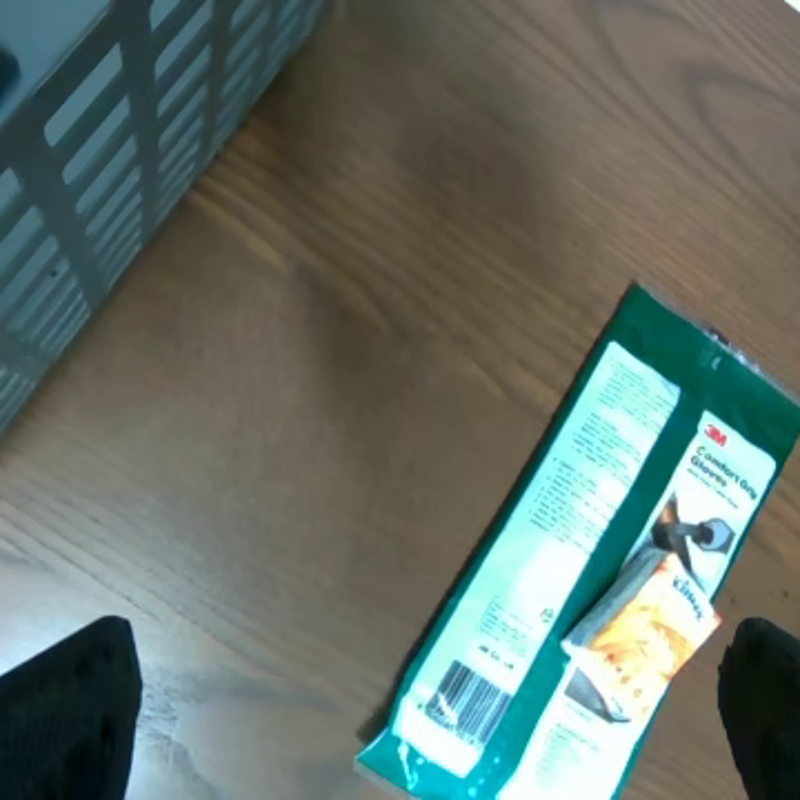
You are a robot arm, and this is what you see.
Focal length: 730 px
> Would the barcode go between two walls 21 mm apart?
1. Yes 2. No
2
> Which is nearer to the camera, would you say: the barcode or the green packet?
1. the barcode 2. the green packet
1
